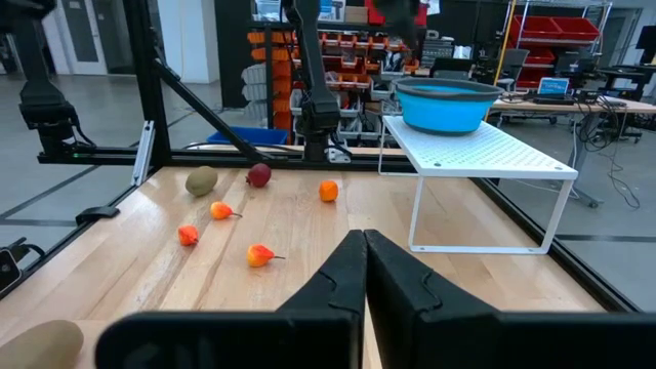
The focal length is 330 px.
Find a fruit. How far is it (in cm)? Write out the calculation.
Pixel: (258, 177)
Edge pixels: (250, 184), (268, 166)
Size in the image = √((268 − 250)² + (184 − 166)²) = 25 px
True size ≈ 5.2 cm
Depth = focal length × true size ÷ size in the image = 330 × 5.2 ÷ 25 = 68.6 cm
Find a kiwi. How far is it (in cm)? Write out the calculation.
Pixel: (203, 177)
Edge pixels: (190, 192), (214, 169)
Size in the image = √((214 − 190)² + (192 − 169)²) = 33 px
True size ≈ 6.5 cm
Depth = focal length × true size ÷ size in the image = 330 × 6.5 ÷ 33 = 65.0 cm
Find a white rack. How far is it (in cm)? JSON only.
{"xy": [484, 154], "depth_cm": 50.2}
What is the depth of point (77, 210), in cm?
217.0
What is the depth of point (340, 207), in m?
0.619
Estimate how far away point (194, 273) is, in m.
0.435
